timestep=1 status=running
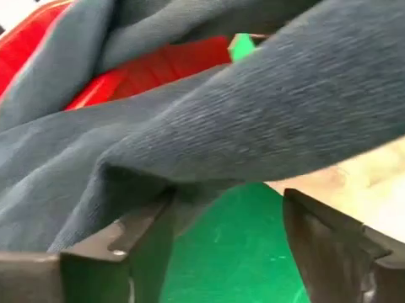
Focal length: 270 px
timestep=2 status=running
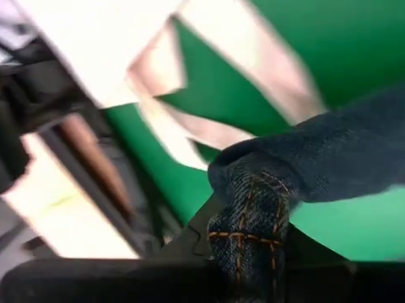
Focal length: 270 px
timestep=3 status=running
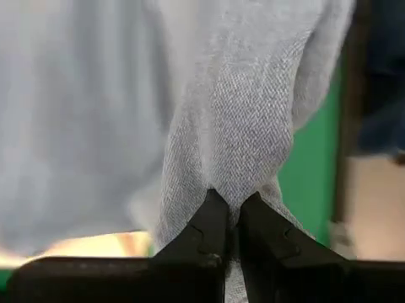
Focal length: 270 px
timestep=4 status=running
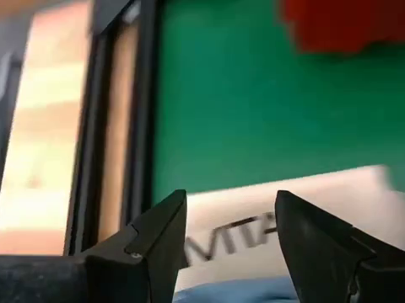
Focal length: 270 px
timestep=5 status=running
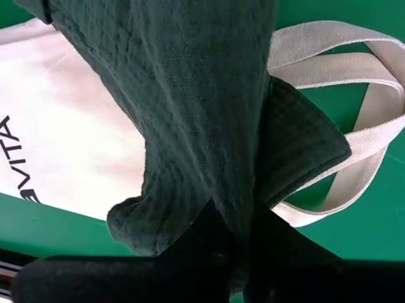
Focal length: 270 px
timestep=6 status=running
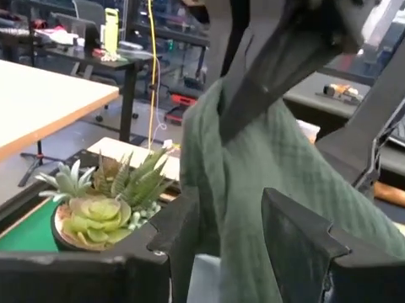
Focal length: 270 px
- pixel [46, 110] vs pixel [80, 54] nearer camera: Pixel [46, 110]
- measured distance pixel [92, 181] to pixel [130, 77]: 1778 mm
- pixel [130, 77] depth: 1935 mm
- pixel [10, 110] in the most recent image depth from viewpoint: 535 mm
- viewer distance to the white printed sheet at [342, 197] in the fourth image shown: 184 mm
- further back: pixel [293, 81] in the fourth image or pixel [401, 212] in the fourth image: Pixel [293, 81] in the fourth image
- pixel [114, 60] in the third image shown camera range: 298 mm
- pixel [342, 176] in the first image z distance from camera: 279 mm
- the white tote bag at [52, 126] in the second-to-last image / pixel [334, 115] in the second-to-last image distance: 233 mm
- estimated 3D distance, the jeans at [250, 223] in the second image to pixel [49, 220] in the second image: 353 mm
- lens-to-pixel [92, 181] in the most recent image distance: 292 mm
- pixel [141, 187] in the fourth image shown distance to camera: 227 mm
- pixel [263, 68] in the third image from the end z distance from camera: 235 mm
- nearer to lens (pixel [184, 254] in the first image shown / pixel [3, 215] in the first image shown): Pixel [3, 215] in the first image shown
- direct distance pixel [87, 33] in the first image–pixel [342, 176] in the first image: 266 mm
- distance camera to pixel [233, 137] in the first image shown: 78 mm
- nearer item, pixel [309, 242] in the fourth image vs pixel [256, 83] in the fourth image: Pixel [309, 242] in the fourth image
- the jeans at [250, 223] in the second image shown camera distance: 69 mm
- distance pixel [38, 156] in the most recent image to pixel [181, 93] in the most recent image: 1799 mm
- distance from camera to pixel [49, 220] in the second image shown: 344 mm
